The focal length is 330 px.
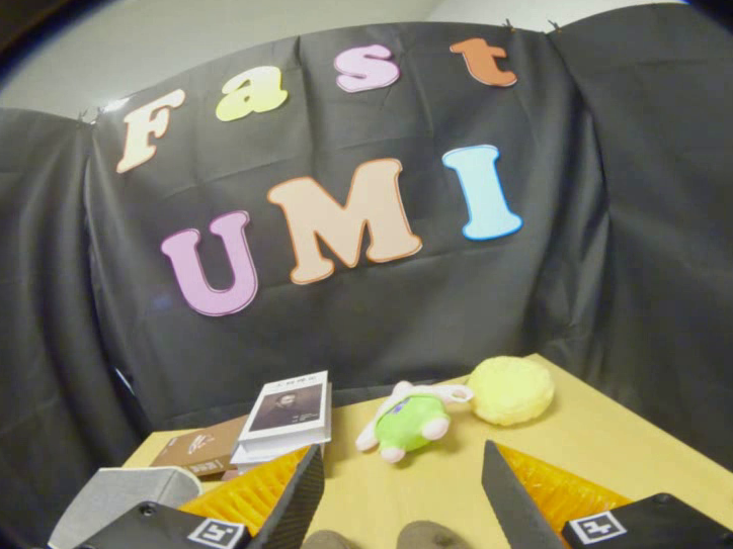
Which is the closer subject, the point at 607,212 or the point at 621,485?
the point at 621,485

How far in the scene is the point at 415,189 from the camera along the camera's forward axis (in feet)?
2.889

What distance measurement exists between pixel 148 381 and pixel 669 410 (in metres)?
1.585

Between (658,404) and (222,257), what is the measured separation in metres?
1.346

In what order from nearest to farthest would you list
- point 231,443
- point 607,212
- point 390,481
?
point 390,481 → point 231,443 → point 607,212

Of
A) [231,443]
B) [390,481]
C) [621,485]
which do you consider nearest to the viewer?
[621,485]

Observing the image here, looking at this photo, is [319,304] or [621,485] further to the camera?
[319,304]

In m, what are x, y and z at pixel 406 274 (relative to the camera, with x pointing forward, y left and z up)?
(0.889, -0.107, 0.001)

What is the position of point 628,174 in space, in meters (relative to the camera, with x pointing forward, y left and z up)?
(0.673, -0.699, 0.361)

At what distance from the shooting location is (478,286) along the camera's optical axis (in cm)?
86.4

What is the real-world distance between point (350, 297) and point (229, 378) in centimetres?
47.0

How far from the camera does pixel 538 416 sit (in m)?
0.476

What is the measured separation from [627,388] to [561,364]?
250mm

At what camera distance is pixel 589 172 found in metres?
0.786

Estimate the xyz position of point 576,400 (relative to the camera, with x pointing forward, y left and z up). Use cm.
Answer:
(48.6, -39.1, -26.2)

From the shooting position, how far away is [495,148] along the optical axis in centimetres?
85.5

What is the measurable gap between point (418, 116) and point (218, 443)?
1066mm

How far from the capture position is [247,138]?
2.892 ft

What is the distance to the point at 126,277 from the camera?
0.862m

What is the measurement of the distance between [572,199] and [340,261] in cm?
70.3

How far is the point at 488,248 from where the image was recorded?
868mm

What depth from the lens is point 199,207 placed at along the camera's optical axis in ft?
2.915

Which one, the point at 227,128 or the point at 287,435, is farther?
the point at 227,128
